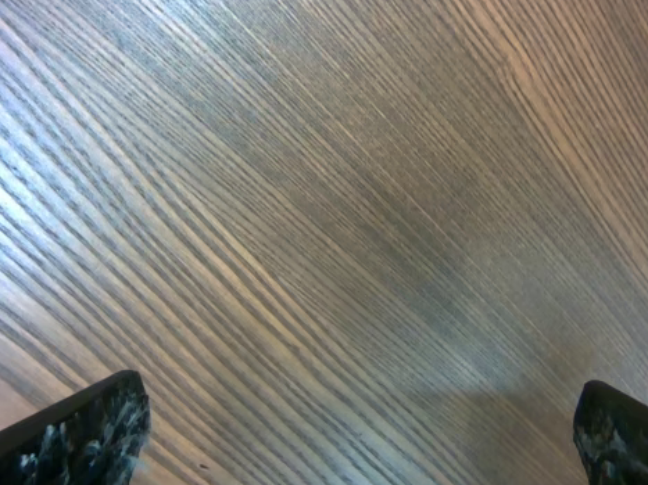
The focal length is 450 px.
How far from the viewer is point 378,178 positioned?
0.594 ft

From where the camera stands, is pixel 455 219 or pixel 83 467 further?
pixel 455 219

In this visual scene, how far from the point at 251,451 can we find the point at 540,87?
0.21 meters

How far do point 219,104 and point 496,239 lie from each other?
12.6 centimetres

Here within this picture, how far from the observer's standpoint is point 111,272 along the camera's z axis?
0.613 ft

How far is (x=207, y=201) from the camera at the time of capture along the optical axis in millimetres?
181

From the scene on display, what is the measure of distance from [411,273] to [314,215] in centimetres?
4.9

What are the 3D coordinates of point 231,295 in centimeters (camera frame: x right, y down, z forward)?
(-3.8, 2.2, 19.2)

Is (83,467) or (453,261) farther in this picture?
(453,261)

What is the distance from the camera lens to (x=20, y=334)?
0.632 feet

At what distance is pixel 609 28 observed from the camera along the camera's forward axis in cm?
16.9

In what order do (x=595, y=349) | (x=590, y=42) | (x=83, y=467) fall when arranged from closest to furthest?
(x=83, y=467) → (x=590, y=42) → (x=595, y=349)

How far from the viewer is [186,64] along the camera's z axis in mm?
166

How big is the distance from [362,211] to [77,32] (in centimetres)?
11.9

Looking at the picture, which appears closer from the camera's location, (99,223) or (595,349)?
(99,223)

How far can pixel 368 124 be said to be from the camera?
0.574ft

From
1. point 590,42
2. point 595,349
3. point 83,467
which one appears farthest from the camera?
point 595,349

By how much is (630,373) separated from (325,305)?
163 millimetres

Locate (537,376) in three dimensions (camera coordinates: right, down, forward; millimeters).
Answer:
(105, 66, 212)

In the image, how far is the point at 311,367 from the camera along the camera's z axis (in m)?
0.20

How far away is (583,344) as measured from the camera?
20.9cm

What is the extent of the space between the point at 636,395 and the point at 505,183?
0.14 m

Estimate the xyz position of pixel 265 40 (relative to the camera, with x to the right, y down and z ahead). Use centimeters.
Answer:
(-2.1, -7.3, 16.5)
